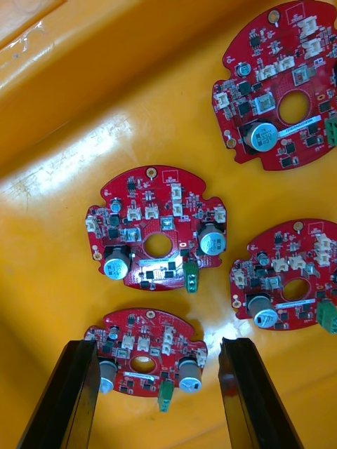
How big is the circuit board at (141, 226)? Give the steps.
True size ≈ 8.8 cm
Endpoints: (86, 224), (225, 231)
Apparent size = √((225 - 86)² + (231 - 224)²) = 139 px
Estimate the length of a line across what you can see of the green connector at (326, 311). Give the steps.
True size ≈ 2.0 cm
Endpoints: (326, 301), (326, 330)
Apparent size = 330 - 301 = 29 px
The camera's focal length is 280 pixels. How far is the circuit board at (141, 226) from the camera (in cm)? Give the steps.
Distance from the camera = focal length × true size / apparent size = 280 × 8.8 / 139 = 17.7 cm
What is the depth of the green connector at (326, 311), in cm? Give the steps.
Distance from the camera = focal length × true size / apparent size = 280 × 2.0 / 29 = 19.3 cm
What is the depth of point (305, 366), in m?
0.217
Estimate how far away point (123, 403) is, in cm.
22.9
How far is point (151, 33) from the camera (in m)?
0.132
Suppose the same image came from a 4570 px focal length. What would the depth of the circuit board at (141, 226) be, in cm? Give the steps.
Distance from the camera = focal length × true size / apparent size = 4570 × 8.8 / 139 = 289.3 cm
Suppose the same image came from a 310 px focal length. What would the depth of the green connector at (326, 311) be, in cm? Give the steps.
Distance from the camera = focal length × true size / apparent size = 310 × 2.0 / 29 = 21.4 cm
